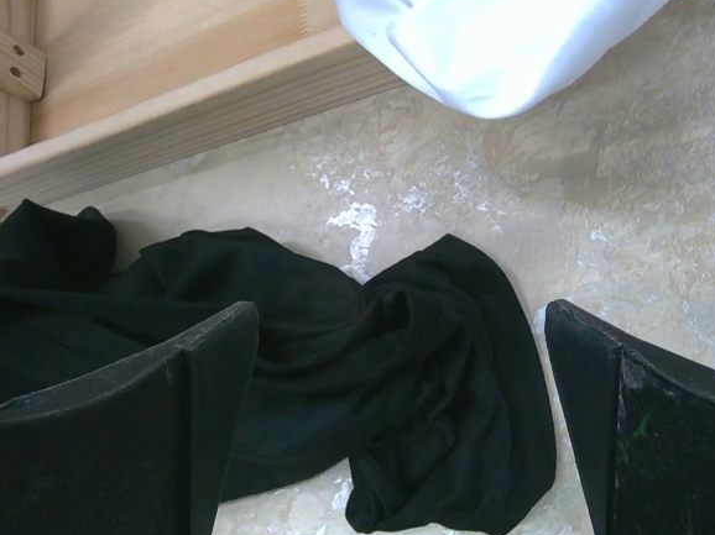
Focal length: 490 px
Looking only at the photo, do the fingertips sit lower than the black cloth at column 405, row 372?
No
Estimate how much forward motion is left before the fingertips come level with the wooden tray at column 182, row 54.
274 mm
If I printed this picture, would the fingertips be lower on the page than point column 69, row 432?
No
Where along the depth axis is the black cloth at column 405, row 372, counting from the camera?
242 mm
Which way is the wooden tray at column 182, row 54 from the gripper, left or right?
Left
